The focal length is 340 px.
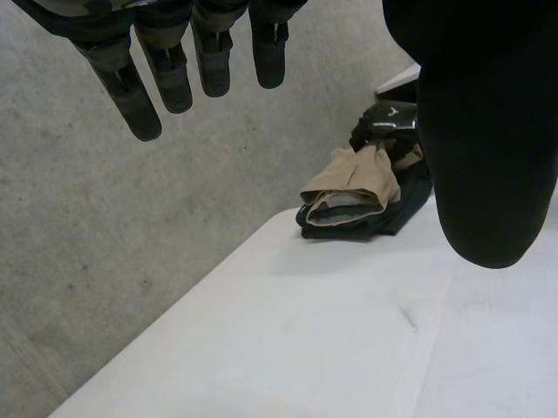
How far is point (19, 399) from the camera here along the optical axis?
1.704 ft

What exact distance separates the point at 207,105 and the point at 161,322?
1.745 ft

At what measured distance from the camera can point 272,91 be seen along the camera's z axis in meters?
1.07

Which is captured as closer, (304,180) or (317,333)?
(317,333)

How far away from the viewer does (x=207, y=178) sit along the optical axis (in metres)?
0.84

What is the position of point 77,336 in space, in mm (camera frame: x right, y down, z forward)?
(-350, 216, 586)

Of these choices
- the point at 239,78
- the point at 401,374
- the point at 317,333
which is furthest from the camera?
the point at 239,78

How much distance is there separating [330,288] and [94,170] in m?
0.49

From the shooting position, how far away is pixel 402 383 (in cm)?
31.7

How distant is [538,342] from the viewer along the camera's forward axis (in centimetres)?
29.6

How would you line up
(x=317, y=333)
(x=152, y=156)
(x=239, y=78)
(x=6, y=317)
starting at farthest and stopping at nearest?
(x=239, y=78)
(x=152, y=156)
(x=6, y=317)
(x=317, y=333)

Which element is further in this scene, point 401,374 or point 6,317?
point 6,317

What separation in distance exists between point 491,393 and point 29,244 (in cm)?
65.0

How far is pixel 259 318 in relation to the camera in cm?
52.3

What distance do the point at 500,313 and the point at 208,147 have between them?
2.319 feet

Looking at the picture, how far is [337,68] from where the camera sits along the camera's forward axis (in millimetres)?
1417

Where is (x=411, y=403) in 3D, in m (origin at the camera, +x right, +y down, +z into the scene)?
(0.115, 0.168, 0.296)

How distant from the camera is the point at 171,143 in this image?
781 mm

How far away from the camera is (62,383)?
561mm

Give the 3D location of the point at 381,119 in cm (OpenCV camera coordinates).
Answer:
(18.2, -16.6, 61.3)

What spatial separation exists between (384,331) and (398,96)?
1665 millimetres

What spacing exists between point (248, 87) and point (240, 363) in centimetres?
79.3
